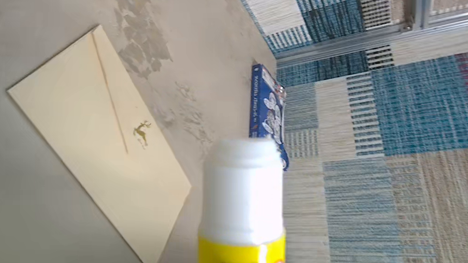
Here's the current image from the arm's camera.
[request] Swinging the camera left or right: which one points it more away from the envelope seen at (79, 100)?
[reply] right
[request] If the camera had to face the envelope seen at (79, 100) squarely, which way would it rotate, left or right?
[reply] left
